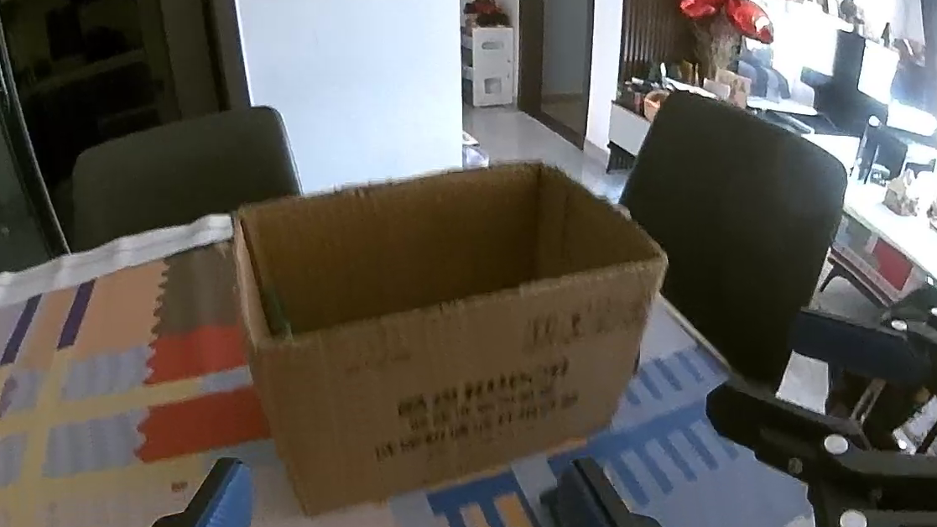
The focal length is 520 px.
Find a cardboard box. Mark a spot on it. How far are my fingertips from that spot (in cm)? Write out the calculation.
Where the fingertips would meet: at (404, 466), depth ≈ 13.1 cm
Cardboard box: at (446, 326), depth ≈ 23.9 cm
Ahead = object depth − fingertip depth = 23.9 − 13.1 = 10.8 cm
Right of the fingertips ≈ 1.9 cm
Down from the fingertips ≈ -3.7 cm
Distance = √(ahead² + right² + down²) = √(10.8² + 1.9² + (-3.7)²) = 11.6 cm
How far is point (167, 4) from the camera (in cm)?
115.9
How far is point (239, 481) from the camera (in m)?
0.106
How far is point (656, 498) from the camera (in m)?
0.307
